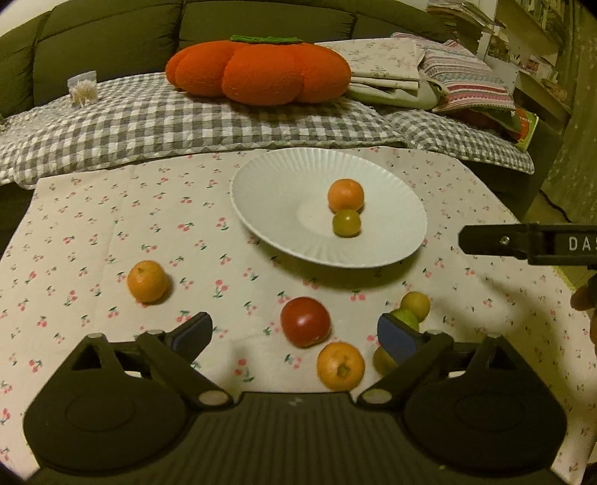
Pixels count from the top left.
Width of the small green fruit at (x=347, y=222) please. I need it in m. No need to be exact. 0.03 m
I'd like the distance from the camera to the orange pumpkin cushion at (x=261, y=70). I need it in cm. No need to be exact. 35 cm
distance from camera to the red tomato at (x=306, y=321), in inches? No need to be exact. 7 in
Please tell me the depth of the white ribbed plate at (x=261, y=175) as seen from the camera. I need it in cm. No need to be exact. 31 cm
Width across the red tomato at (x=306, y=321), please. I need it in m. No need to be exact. 0.04 m
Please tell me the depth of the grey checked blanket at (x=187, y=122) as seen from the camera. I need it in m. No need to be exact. 0.37 m
